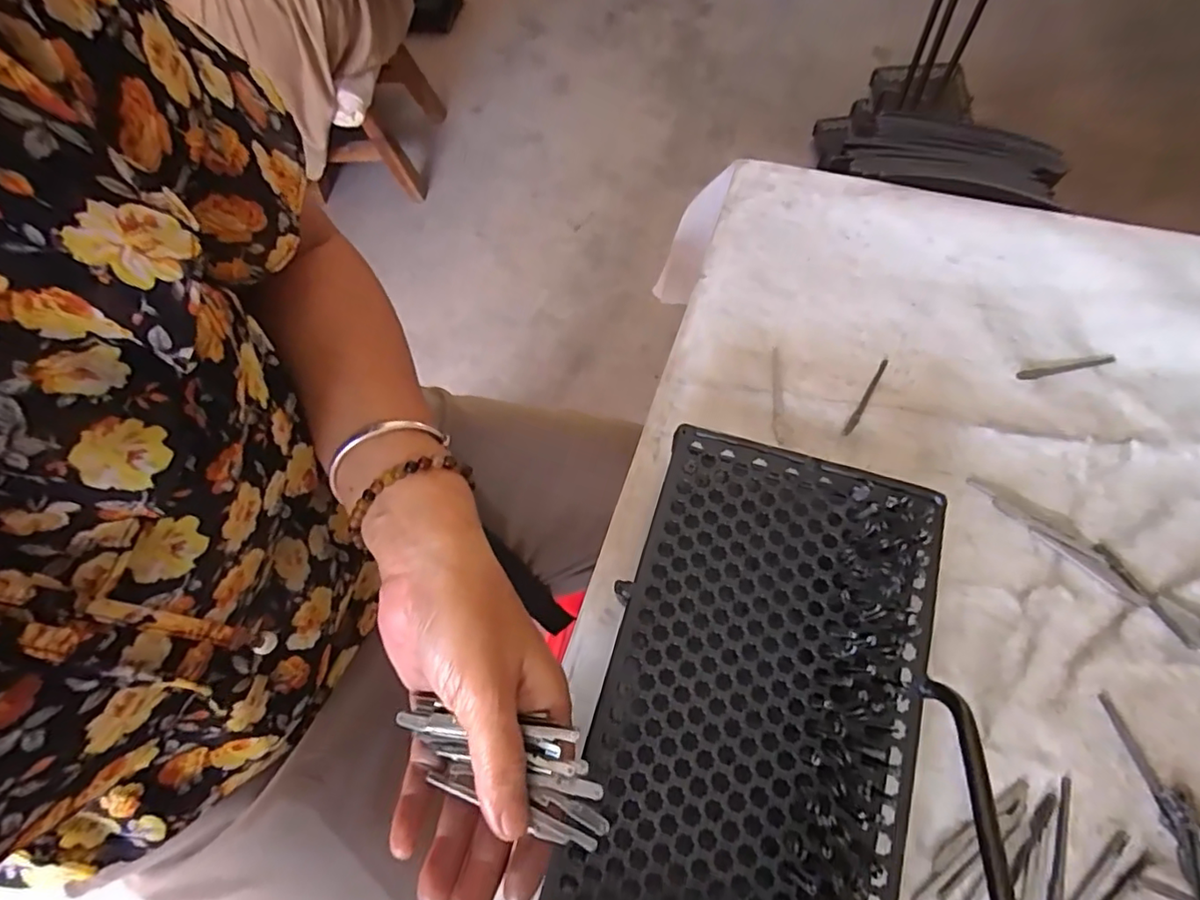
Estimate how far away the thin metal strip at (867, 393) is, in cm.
39.1
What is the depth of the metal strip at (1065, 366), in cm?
39.5
